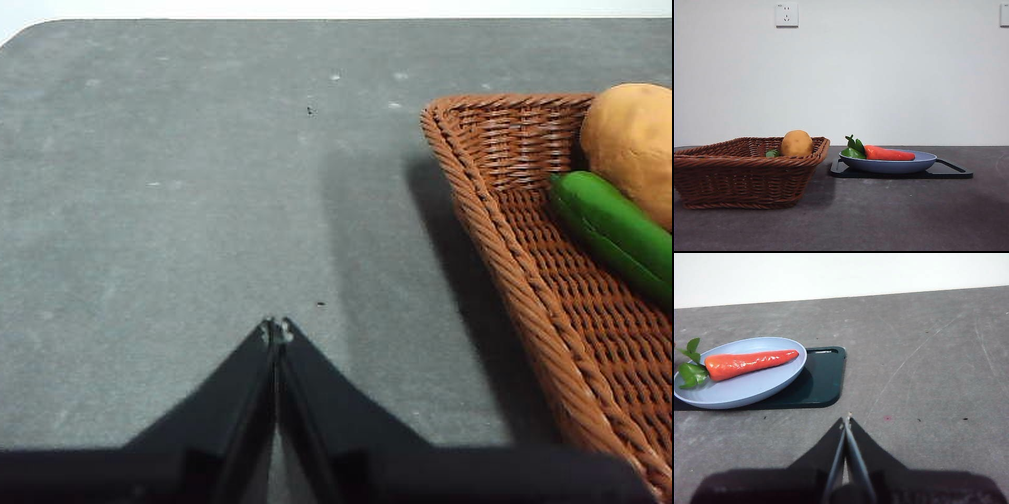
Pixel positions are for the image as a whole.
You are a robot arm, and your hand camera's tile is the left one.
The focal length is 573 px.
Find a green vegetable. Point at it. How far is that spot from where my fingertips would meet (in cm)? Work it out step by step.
Where the fingertips would meet: at (275, 337), depth ≈ 13.3 cm
Green vegetable: at (616, 231), depth ≈ 29.8 cm
Forward = object depth - fingertip depth = 29.8 - 13.3 = 16.5 cm
Right of the fingertips ≈ 17.6 cm
Down from the fingertips ≈ -2.2 cm
Straight-line distance = sqrt(forward^2 + right^2 + down^2) = sqrt(16.5^2 + 17.6^2 + (-2.2)^2) = 24.2 cm
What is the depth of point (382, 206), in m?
0.378
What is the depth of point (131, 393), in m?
0.255
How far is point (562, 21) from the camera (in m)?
0.713
